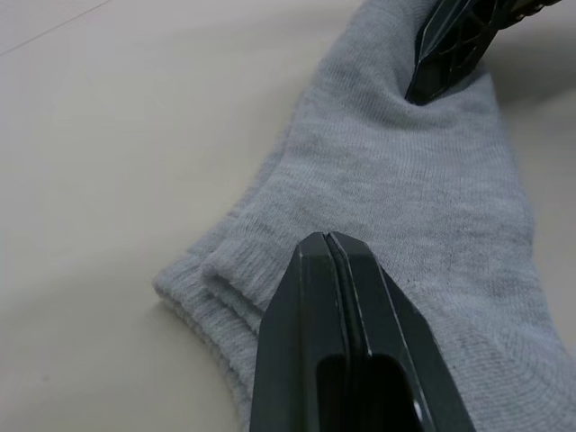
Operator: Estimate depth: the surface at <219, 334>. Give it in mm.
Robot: About 83 millimeters.
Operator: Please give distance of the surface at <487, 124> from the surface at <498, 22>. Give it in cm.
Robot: About 4.6 centimeters.
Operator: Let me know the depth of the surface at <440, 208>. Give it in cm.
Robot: About 11.2 centimeters.
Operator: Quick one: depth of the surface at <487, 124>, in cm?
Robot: About 13.7 centimeters.
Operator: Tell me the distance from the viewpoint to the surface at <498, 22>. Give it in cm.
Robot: About 14.4 centimeters.
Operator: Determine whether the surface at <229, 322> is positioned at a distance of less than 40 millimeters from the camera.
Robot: No.
